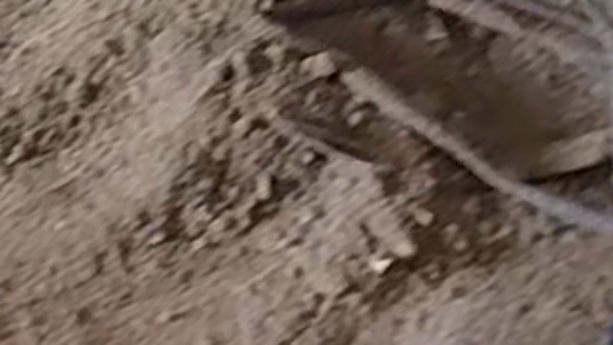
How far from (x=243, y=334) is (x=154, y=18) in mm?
220

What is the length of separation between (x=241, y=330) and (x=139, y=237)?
3.31 inches

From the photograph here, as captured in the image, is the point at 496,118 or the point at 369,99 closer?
the point at 369,99

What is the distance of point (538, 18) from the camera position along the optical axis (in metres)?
0.85

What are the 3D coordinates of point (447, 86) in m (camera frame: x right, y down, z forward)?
(0.100, -0.061, 0.799)

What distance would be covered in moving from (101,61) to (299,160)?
143 mm

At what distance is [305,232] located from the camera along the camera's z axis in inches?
27.40

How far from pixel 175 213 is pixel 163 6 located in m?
0.15

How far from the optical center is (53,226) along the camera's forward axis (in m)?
0.67

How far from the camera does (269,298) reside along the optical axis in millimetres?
670

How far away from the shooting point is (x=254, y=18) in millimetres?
734

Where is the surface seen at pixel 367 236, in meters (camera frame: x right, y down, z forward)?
(0.037, 0.039, 0.697)

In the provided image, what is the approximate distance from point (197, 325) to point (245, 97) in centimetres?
14.6

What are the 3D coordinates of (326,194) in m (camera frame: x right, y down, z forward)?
(0.012, 0.014, 0.710)

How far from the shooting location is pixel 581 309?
72.0cm

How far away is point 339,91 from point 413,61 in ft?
0.29

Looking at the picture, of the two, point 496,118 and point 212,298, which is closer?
point 212,298

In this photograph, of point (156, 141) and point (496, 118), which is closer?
point (156, 141)

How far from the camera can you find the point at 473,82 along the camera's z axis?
2.637ft

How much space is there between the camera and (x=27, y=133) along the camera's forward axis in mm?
693

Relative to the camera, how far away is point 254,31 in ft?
2.38
